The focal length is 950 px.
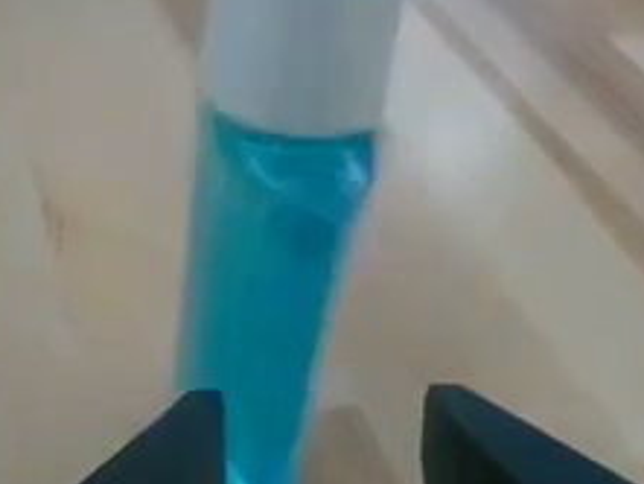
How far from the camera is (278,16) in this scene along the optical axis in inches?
3.96

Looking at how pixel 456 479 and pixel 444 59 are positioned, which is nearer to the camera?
pixel 456 479

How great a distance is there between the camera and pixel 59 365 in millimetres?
169

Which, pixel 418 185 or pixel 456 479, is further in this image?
pixel 418 185

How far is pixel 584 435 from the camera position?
0.573 ft

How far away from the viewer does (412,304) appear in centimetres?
19.5

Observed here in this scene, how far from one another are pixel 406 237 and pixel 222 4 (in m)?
0.11

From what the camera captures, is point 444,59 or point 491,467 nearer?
point 491,467

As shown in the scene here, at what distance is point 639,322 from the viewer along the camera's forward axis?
200 mm

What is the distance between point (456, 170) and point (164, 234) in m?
0.07

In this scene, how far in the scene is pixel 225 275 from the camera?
0.398 feet

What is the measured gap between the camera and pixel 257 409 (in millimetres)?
133

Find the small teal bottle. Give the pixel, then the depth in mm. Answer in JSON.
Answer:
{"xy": [287, 211], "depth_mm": 112}

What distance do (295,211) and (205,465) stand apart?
0.04 meters

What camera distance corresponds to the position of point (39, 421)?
159 mm

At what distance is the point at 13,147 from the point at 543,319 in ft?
0.41

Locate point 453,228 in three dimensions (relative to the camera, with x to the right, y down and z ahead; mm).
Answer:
(29, -3, 215)

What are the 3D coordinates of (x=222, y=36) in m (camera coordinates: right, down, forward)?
(-0.011, -0.023, 0.106)
